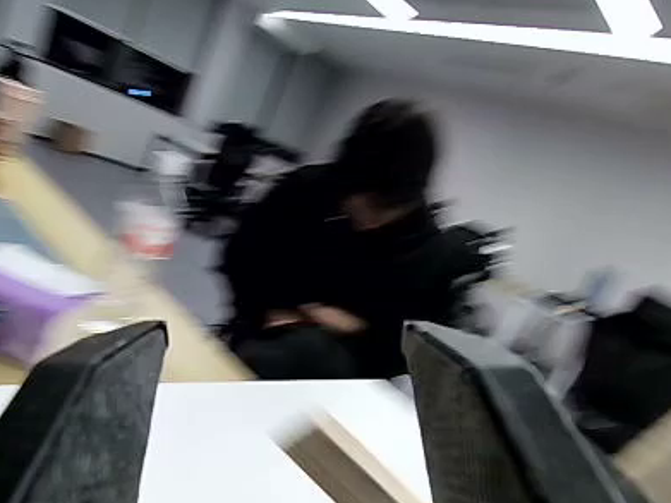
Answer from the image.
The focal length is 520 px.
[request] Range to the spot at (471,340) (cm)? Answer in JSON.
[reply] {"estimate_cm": 8.3}
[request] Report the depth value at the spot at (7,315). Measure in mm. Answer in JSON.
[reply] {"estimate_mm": 451}
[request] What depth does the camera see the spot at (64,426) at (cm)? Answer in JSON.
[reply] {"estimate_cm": 5.6}
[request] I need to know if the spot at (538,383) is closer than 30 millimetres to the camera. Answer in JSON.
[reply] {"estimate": false}
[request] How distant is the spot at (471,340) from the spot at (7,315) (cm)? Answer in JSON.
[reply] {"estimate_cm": 49.4}
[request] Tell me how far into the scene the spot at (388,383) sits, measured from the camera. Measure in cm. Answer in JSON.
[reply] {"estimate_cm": 75.2}
